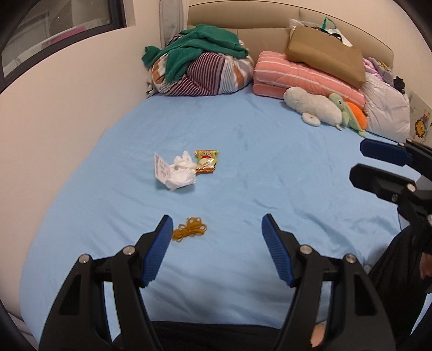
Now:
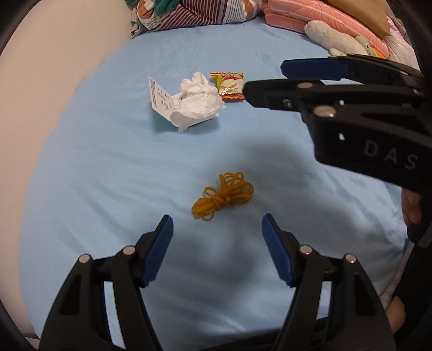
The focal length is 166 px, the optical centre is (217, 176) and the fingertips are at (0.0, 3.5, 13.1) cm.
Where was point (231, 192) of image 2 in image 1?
[192, 227]
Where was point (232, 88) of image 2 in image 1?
[205, 165]
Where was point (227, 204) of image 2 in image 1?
[189, 234]
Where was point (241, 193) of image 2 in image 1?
[198, 229]
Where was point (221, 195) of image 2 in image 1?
[186, 228]
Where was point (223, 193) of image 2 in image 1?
[187, 227]
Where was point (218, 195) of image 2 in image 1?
[185, 228]
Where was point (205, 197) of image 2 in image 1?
[179, 229]
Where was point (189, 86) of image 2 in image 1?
[179, 161]
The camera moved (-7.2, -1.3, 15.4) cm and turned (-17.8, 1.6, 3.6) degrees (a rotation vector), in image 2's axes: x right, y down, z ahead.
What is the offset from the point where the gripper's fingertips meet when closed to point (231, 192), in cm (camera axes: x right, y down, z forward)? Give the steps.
Match in image 1: (192, 227)
Lens distortion: small
With the camera's turn undone = (192, 227) rotated by (17.8, -1.6, -3.6) degrees = (190, 176)
Shift in x = 190 − 231 = -41 px
Pixels from centre = 190 − 217 = -27 px
Depth = (focal length × move right − pixels from centre × move ahead) / shift = (166 × (-7.2) − (-27) × 15.4) / (-41) = (-1195.2 − (-415.8)) / (-41) = -779.4 / (-41) = 19.0 cm
Right of the camera = (x − centre x) × depth / focal length = (231 − 217) × 19.0 / 166 = 1.6 cm
Down from the camera = (y − centre y) × depth / focal length = (192 − 176) × 19.0 / 166 = 1.8 cm
Offset = (right, down, depth) − fingertips = (1.6, 1.8, 19.0) − (0.0, 3.5, 13.1) = (1.6, -1.7, 5.9) cm
Between the fingers? no
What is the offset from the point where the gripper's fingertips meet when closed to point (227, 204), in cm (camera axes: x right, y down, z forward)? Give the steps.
Match in image 1: (189, 234)
Lens distortion: small
With the camera's turn undone = (189, 234) rotated by (17.8, -1.6, -3.6) degrees = (188, 182)
Shift in x = 188 − 227 = -39 px
Pixels from centre = 188 − 217 = -29 px
Depth = (focal length × move right − pixels from centre × move ahead) / shift = (166 × (-7.2) − (-29) × 15.4) / (-39) = (-1195.2 − (-446.6)) / (-39) = -748.6 / (-39) = 19.2 cm
Right of the camera = (x − centre x) × depth / focal length = (227 − 217) × 19.2 / 166 = 1.2 cm
Down from the camera = (y − centre y) × depth / focal length = (204 − 176) × 19.2 / 166 = 3.2 cm
Offset = (right, down, depth) − fingertips = (1.2, 3.2, 19.2) − (0.0, 3.5, 13.1) = (1.2, -0.3, 6.1) cm
Between the fingers? no
